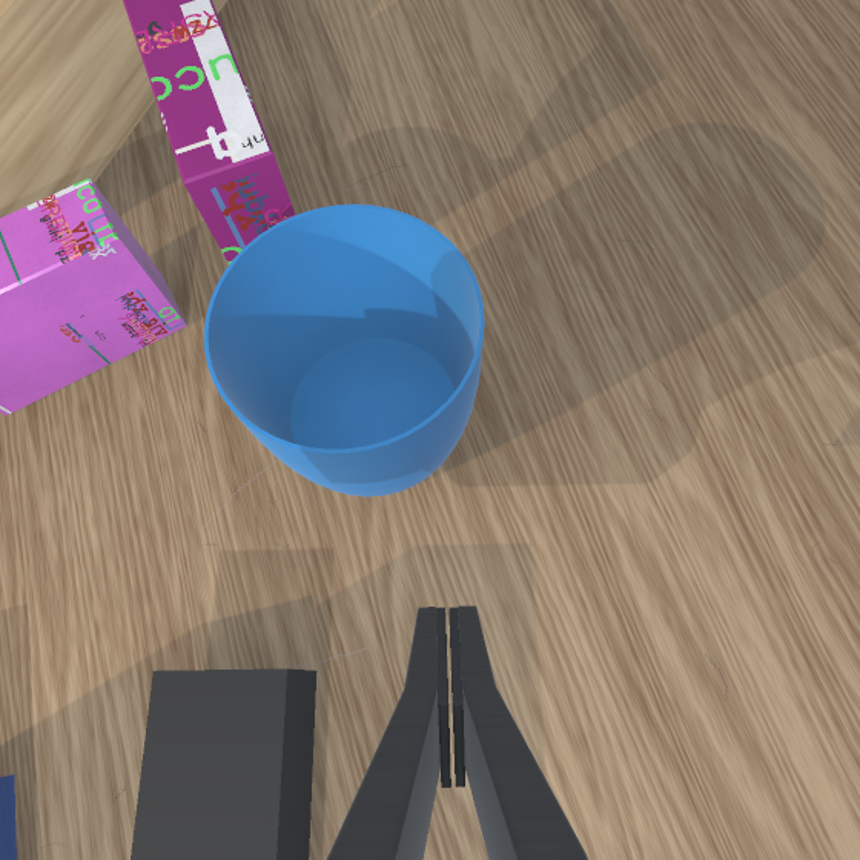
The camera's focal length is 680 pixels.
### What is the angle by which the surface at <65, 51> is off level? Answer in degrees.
90

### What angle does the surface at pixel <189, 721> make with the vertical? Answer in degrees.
90

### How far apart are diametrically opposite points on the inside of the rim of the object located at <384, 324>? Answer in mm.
74

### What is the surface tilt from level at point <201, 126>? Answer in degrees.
0

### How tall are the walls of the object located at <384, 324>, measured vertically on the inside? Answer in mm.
67

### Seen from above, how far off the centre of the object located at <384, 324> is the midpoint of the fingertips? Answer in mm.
88

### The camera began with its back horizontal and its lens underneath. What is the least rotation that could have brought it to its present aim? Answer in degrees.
20

